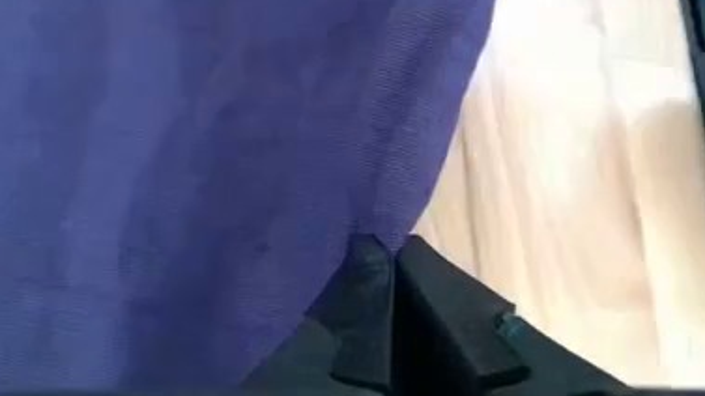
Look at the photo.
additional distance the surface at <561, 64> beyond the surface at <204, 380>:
7 cm
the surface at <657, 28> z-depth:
22 cm
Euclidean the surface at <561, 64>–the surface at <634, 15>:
4 cm
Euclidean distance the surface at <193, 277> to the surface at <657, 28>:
18 cm
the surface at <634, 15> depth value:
21 cm
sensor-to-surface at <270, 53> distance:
14 cm
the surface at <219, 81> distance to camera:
14 cm
